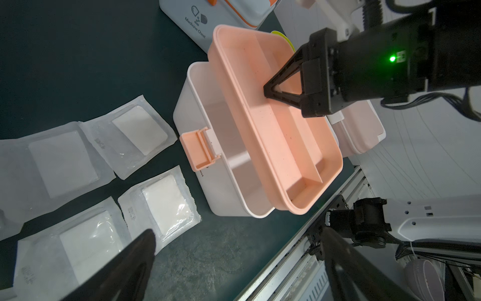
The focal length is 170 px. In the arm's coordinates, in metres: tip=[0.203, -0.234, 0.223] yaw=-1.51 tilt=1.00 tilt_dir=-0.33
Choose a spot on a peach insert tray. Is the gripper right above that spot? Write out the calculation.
Peach insert tray: at (260, 85)
Going straight down, the gripper lands at: (169, 232)
Error right in the image ~ 0.071 m
Error up in the image ~ 0.185 m
Image right, in the arm's axes = (cos(yaw), sin(yaw)) = (cos(-1.51), sin(-1.51)) = (0.061, -0.998)
Image up, in the arm's axes = (-sin(yaw), cos(yaw)) = (0.998, 0.061)
Move = error right * image right + error up * image up = 0.071 * (0.061, -0.998) + 0.185 * (0.998, 0.061) = (0.189, -0.060) m
Goal = tip + move = (0.203, -0.234) + (0.189, -0.060) = (0.392, -0.294) m
Length of the move = sqrt(0.189**2 + (-0.060)**2) = 0.198 m
Lined up (within 0.02 m)? 0.198 >= 0.02, so no
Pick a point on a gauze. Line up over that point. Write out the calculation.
Gauze: at (62, 162)
Going straight down, the gripper lands at: (169, 232)
Error right in the image ~ -0.150 m
Error up in the image ~ 0.082 m
Image right, in the arm's axes = (cos(yaw), sin(yaw)) = (cos(-1.51), sin(-1.51)) = (0.061, -0.998)
Image up, in the arm's axes = (-sin(yaw), cos(yaw)) = (0.998, 0.061)
Move = error right * image right + error up * image up = -0.150 * (0.061, -0.998) + 0.082 * (0.998, 0.061) = (0.073, 0.155) m
Goal = tip + move = (0.203, -0.234) + (0.073, 0.155) = (0.276, -0.079) m
Length of the move = sqrt(0.073**2 + 0.155**2) = 0.171 m
Lined up to begin with (within 0.02 m)? 0.171 >= 0.02, so no
